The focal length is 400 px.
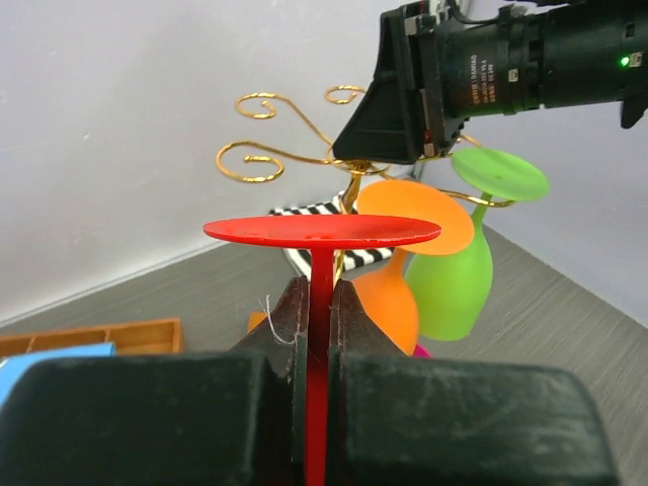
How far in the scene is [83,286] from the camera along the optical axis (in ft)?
2.013

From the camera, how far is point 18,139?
46.0 cm

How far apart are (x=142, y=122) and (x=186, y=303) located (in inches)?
10.58

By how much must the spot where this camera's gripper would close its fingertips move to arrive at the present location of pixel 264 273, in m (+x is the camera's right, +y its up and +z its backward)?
(-0.099, -0.032, -0.523)

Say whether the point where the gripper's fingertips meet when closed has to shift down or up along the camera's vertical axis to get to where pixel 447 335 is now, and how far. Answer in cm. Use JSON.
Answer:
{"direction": "down", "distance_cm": 6.9}

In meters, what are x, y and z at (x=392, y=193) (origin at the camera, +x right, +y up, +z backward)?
(0.045, 0.034, -0.263)

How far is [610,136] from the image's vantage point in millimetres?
670

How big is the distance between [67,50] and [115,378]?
543 mm

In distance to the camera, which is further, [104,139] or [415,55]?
[104,139]

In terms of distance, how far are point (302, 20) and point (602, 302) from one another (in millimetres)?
701

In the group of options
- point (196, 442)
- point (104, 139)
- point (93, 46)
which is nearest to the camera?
point (196, 442)

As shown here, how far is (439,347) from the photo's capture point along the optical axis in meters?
0.590

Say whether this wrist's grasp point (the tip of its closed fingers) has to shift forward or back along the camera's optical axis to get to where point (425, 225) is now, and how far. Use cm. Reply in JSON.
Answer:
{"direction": "back", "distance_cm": 2.1}

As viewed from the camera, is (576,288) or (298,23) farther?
(576,288)

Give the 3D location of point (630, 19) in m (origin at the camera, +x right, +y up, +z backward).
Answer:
(0.156, 0.115, -0.200)

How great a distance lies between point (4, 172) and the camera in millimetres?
469

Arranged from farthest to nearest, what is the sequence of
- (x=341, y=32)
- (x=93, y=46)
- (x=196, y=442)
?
(x=341, y=32), (x=93, y=46), (x=196, y=442)

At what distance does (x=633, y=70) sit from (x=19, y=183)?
608mm

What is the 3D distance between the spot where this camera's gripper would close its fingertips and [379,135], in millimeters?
185

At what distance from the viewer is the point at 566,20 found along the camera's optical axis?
0.215 meters

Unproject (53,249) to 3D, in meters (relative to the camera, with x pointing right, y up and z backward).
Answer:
(-0.384, -0.007, -0.555)

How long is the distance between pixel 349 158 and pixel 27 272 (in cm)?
50.3

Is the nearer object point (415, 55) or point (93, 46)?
point (415, 55)

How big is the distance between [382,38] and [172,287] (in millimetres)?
507

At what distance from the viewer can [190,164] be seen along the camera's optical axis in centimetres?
62.1

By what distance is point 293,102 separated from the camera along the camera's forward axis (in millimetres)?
677

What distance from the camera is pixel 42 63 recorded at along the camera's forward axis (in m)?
0.436
